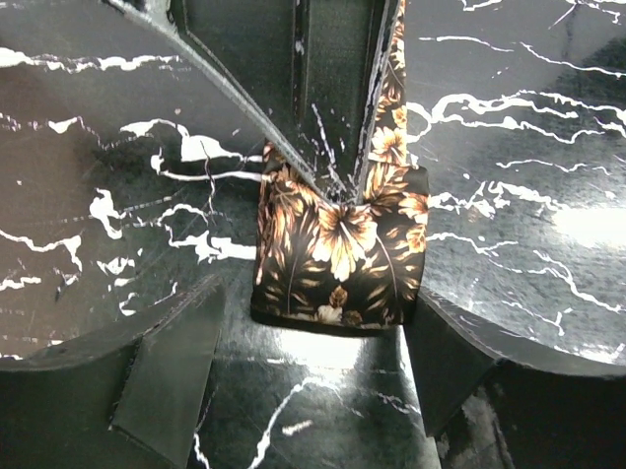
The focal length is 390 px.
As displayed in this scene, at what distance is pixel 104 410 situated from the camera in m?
0.065

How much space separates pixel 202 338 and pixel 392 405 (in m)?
0.078

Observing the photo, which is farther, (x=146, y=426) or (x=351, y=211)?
(x=351, y=211)

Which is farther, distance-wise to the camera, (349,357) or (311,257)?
(349,357)

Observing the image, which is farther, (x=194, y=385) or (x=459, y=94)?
(x=459, y=94)

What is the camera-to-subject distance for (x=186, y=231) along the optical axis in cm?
16.1

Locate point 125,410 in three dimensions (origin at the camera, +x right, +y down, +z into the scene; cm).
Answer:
(-3.5, 3.3, 7.1)

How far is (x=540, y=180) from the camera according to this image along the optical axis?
0.614ft

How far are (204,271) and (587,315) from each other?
16.5cm

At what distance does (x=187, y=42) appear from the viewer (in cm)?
10.4

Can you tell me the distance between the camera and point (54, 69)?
182 mm

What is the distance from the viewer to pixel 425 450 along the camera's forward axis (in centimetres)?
14.0

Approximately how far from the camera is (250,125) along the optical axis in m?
0.182

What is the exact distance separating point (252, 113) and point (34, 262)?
0.356 feet

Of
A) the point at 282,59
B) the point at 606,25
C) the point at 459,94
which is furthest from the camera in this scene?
the point at 606,25

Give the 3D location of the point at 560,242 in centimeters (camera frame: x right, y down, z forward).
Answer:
(11.5, 0.4, 17.6)

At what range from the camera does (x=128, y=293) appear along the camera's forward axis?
150 mm

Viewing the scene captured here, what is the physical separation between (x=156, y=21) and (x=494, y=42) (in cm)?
19.4

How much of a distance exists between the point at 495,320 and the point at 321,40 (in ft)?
0.422

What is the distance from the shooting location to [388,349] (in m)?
0.152

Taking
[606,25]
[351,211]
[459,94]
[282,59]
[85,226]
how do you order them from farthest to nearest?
[606,25] > [459,94] > [85,226] > [351,211] > [282,59]

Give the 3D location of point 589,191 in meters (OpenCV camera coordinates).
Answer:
(0.137, -0.021, 0.188)

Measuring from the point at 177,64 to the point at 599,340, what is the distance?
232 millimetres
